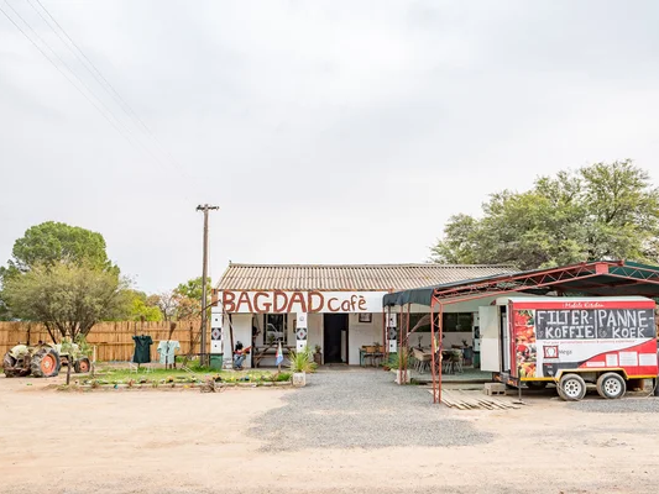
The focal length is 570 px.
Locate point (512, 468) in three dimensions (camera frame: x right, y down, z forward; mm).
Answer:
(2376, 2882, 7304)

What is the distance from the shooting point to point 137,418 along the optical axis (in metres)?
11.5

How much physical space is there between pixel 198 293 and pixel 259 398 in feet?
102

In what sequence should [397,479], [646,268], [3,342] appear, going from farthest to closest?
[3,342] → [646,268] → [397,479]

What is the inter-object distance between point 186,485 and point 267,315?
54.5 ft

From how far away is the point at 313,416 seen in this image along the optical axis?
1138cm

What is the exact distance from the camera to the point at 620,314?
44.2ft

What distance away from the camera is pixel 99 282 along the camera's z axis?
81.4 ft

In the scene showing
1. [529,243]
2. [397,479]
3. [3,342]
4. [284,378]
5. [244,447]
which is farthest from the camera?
[529,243]

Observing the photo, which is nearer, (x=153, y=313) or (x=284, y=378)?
(x=284, y=378)

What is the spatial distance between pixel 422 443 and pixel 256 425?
3285 millimetres

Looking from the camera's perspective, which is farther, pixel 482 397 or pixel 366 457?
pixel 482 397

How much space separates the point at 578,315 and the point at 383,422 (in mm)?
5948

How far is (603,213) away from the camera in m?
30.6

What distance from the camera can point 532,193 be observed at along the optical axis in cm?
3244

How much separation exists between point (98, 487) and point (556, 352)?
10514mm

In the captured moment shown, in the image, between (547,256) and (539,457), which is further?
(547,256)

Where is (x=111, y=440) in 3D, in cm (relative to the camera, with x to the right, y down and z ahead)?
(-357, 318, 942)

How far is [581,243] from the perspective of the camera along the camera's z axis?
27.8m

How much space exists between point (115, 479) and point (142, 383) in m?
9.62

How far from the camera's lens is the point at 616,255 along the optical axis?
27.9 meters

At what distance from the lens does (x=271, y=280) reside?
2376cm

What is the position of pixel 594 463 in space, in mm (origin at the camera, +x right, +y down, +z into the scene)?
(3533, 2898, 7483)
